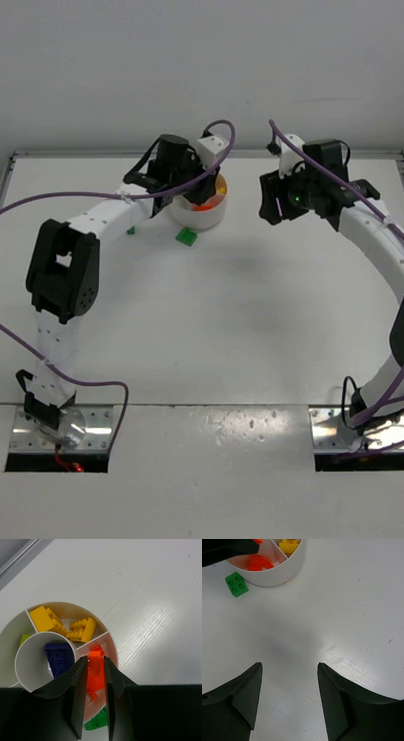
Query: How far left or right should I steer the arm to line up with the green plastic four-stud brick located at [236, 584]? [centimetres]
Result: 10.7 left
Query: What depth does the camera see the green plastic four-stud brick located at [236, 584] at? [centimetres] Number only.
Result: 33.1
